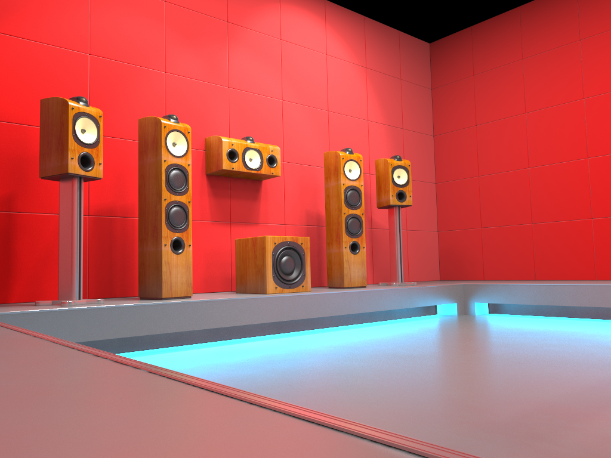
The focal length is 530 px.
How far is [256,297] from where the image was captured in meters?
2.97

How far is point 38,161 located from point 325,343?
1.92 metres

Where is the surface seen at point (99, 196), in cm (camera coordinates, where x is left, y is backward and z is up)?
(126, -323, 20)

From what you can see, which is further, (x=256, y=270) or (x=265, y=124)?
(x=265, y=124)

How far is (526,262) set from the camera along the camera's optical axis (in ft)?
15.5

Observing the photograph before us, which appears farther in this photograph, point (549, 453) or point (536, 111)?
point (536, 111)

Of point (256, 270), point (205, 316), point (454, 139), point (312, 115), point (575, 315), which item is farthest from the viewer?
point (454, 139)

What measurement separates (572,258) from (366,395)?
3442mm

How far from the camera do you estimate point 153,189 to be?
294 centimetres

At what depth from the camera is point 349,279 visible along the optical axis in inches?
151

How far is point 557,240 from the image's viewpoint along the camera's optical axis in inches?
178

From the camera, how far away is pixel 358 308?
11.5 feet

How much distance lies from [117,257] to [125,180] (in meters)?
0.49

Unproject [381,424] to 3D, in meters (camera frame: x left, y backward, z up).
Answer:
(-0.19, -1.34, -0.49)

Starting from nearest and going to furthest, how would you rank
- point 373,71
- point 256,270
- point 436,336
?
1. point 436,336
2. point 256,270
3. point 373,71

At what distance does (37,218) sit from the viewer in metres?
3.00

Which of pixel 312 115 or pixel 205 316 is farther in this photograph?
pixel 312 115

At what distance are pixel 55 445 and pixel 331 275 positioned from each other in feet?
11.6

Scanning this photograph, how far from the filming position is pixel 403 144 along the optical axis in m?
5.19

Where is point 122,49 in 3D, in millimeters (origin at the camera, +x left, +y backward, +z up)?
(1175, -3399, 1155)

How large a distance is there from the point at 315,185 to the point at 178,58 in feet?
4.79

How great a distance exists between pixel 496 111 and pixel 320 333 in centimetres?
298

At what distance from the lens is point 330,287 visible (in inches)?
156
